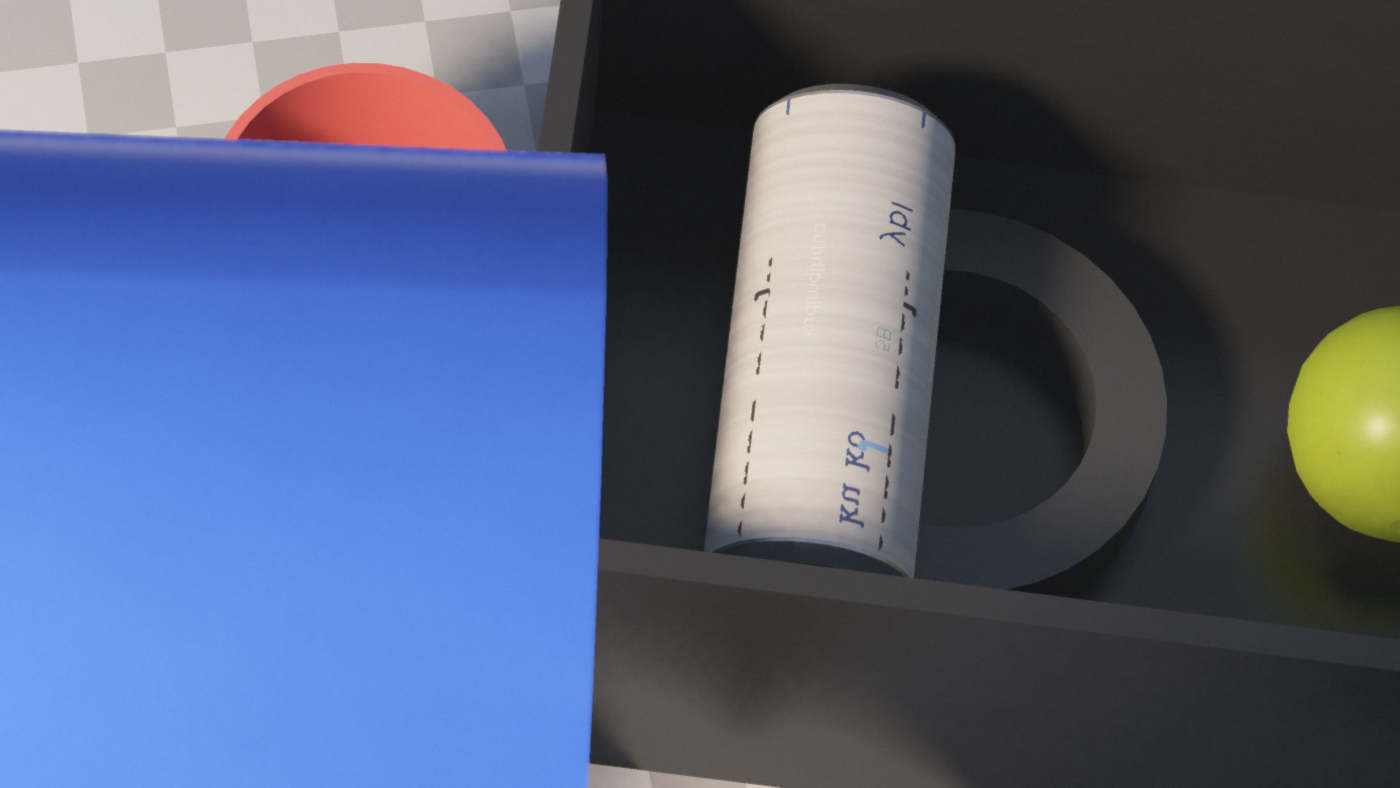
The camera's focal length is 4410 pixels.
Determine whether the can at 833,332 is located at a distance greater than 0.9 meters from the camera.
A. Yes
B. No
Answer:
A.
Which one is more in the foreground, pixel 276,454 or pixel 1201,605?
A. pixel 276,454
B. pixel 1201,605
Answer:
A.
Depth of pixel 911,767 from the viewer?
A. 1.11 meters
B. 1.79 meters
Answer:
A.
